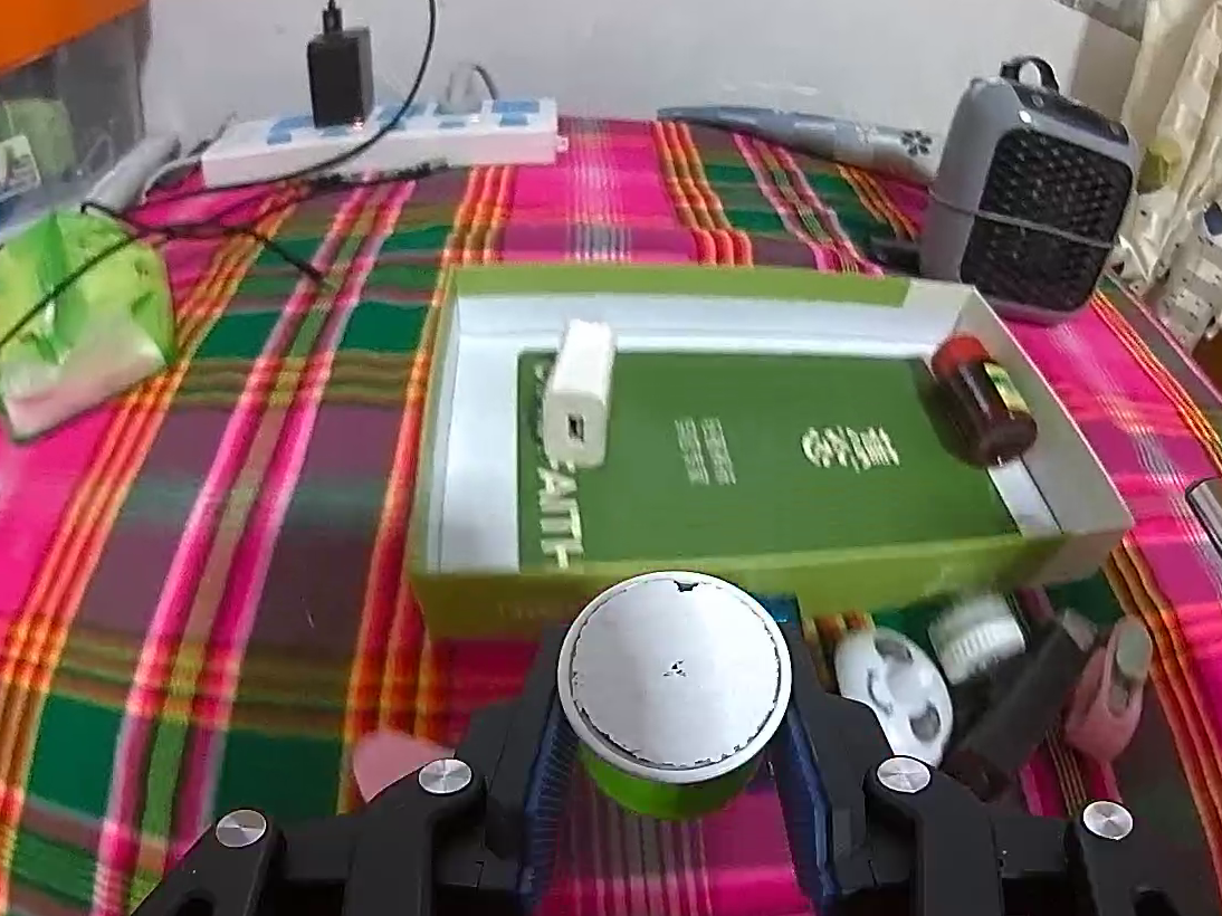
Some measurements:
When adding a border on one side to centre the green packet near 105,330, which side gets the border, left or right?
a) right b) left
b

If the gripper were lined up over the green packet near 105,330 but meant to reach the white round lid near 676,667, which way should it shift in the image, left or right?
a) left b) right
b

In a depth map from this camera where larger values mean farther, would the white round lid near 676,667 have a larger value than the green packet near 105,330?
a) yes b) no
b

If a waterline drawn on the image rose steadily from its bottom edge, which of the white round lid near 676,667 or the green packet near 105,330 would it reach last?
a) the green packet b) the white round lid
a

